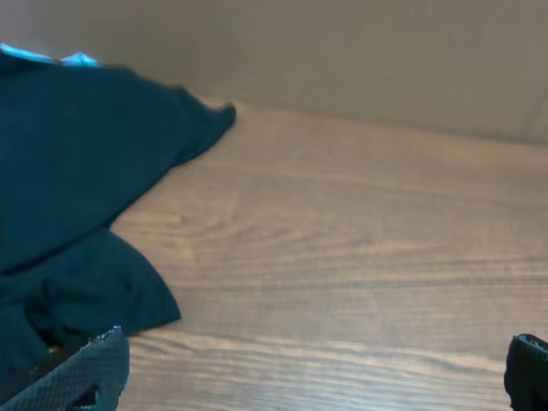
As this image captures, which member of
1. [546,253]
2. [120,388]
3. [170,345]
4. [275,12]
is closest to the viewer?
[120,388]

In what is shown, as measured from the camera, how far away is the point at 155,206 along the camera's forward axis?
15.75 inches

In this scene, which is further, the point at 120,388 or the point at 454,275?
the point at 454,275

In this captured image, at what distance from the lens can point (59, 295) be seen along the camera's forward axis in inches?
11.26

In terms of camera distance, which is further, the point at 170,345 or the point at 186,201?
the point at 186,201

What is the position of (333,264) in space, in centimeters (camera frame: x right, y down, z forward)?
(5.5, 5.4, 35.9)

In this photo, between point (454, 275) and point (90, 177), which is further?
point (90, 177)

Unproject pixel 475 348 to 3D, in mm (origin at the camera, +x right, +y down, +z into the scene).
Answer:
(162, 116, 301)

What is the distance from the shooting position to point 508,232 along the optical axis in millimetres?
413

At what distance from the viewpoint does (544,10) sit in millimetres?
451

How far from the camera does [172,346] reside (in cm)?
28.9

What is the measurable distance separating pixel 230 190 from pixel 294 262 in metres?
0.117

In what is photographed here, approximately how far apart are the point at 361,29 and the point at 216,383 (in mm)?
434

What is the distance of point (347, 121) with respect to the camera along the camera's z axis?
0.572 metres

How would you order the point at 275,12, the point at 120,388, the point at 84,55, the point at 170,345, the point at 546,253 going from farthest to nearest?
the point at 84,55
the point at 275,12
the point at 546,253
the point at 170,345
the point at 120,388

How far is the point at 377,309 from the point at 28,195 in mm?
312

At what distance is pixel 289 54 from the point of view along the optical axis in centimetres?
52.4

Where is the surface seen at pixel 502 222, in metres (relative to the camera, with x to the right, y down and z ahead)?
(0.261, 0.019, 0.425)

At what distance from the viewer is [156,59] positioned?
55.0 cm

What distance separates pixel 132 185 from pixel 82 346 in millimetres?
339

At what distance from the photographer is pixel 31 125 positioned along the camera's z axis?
0.444m

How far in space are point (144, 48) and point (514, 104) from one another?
1.712ft

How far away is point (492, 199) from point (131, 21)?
50.1 cm
